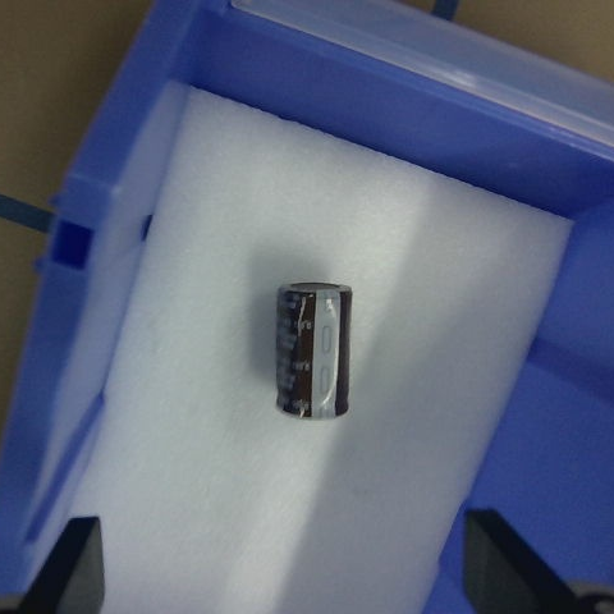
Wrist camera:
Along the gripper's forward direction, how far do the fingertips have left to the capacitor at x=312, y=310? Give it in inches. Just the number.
3.7
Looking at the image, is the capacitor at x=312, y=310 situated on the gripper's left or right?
right
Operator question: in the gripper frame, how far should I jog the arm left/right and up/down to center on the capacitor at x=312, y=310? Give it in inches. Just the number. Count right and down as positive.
0.8, -1.9
